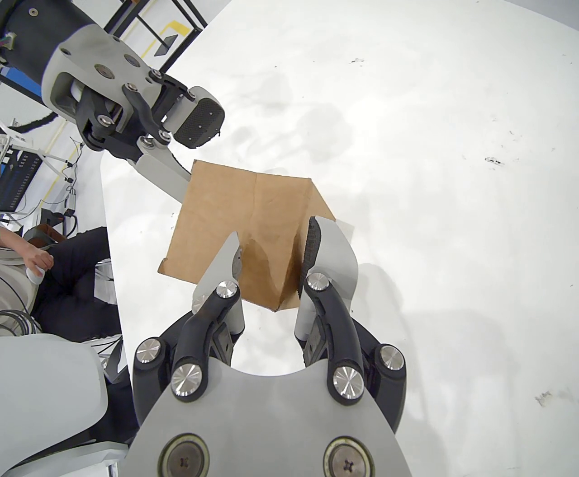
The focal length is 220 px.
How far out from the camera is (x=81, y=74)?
0.116 m

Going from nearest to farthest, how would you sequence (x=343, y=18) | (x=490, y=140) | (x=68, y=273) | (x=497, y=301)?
1. (x=497, y=301)
2. (x=490, y=140)
3. (x=343, y=18)
4. (x=68, y=273)

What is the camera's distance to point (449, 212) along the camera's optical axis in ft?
0.511

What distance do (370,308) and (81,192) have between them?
3.237 metres

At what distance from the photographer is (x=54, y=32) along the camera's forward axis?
0.112 meters

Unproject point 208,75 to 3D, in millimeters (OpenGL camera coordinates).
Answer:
(-119, 283, -382)

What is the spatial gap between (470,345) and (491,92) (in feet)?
0.656

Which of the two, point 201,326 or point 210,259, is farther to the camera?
point 210,259

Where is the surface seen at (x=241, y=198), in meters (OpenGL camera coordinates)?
(-0.021, 0.020, -0.134)

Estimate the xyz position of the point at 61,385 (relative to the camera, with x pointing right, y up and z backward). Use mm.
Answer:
(-320, -233, -307)

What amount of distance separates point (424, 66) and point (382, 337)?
251 millimetres

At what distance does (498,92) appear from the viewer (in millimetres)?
156

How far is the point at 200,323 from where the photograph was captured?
73 mm

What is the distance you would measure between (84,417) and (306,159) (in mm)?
491

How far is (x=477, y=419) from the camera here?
0.388ft

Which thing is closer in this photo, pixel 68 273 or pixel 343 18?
pixel 343 18

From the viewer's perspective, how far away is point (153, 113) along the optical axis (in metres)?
0.189

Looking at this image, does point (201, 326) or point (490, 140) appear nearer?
point (201, 326)

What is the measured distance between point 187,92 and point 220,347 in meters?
0.207

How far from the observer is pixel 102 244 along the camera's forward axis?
892mm

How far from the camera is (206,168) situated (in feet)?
0.489

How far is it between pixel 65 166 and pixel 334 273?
414.4cm

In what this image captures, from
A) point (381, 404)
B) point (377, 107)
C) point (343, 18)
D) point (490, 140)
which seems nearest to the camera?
point (381, 404)
